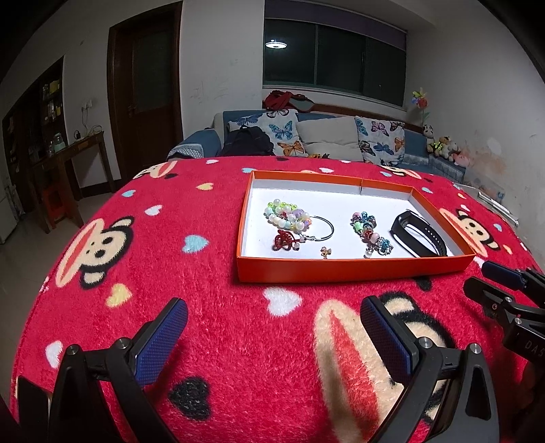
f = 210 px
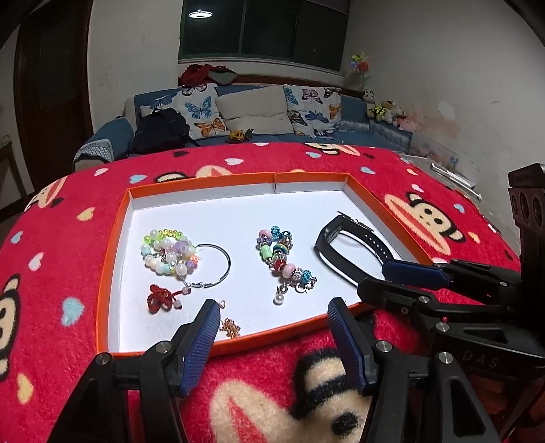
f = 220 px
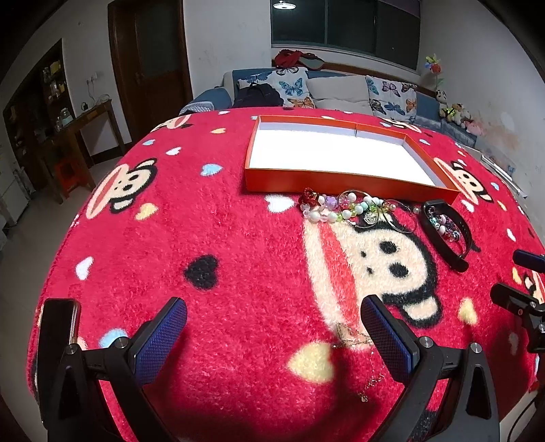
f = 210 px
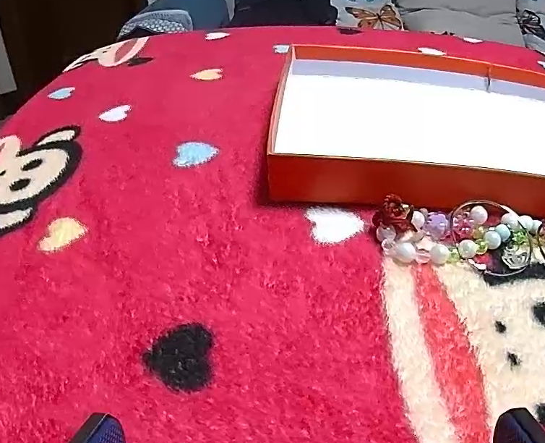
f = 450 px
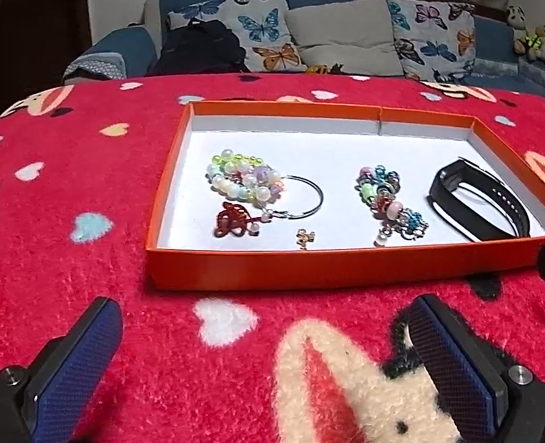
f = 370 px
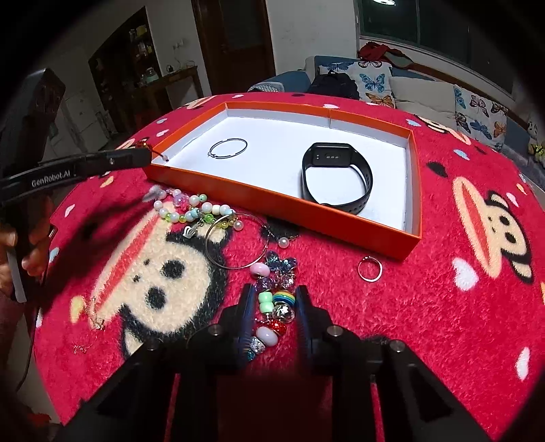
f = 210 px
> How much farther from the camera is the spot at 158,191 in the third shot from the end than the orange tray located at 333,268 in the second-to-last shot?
8.8 centimeters
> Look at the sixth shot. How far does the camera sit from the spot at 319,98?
approx. 37.6 centimeters
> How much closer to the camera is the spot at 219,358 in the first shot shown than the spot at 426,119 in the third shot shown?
141.8 centimeters
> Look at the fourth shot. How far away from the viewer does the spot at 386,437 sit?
approx. 14.2 centimeters
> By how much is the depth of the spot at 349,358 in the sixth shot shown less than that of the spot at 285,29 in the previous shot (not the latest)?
155.2 centimeters
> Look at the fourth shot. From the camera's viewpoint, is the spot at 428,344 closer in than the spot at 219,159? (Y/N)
Y
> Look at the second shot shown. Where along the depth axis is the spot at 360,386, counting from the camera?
approx. 5.8 centimeters
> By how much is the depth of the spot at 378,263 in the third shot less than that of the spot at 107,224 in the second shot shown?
5.3 centimeters
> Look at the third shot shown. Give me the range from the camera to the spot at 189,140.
approx. 35.3 centimeters
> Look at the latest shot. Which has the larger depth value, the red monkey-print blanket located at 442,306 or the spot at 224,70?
the spot at 224,70
